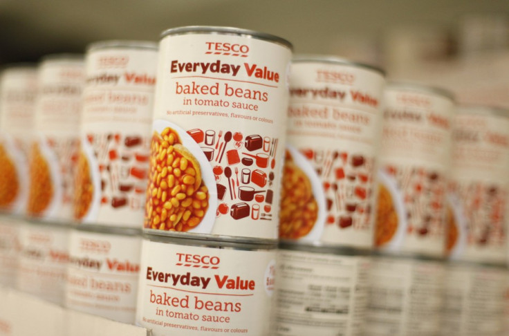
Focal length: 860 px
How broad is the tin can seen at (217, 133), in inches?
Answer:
I'd put it at 2.8 inches.
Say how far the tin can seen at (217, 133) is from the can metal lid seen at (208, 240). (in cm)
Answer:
Around 5.9 centimeters, point to point.
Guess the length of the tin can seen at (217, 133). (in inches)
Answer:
4.5 inches or so.
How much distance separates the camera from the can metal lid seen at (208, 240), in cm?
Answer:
46.6 centimeters.
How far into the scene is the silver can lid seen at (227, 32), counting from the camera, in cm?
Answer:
Looks like 47.5 centimeters.
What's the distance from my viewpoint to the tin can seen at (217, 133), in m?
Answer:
Estimated at 0.469 meters.
